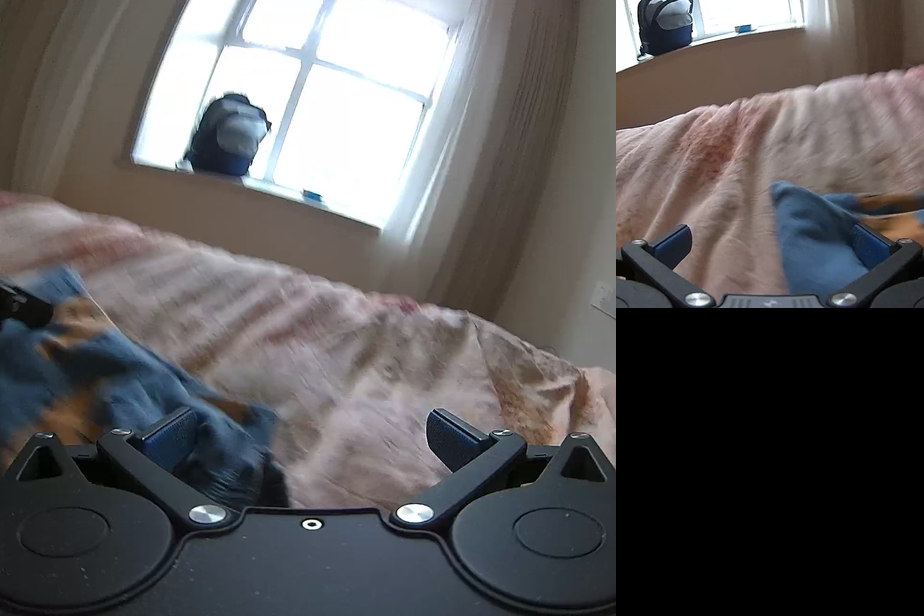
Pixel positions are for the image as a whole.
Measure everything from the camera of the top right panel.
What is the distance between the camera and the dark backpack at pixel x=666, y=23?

It's roughly 1352 millimeters from the lens.

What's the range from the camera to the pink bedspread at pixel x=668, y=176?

Roughly 234 millimeters.

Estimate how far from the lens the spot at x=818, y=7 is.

It's about 1364 millimeters away.

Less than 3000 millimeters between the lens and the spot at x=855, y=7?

Yes.

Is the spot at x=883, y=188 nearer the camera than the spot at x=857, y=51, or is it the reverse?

I'd say the spot at x=883, y=188.

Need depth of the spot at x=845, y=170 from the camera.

Roughly 210 millimeters from the viewpoint.

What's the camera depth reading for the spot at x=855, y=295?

The camera is 59 millimeters from the spot at x=855, y=295.

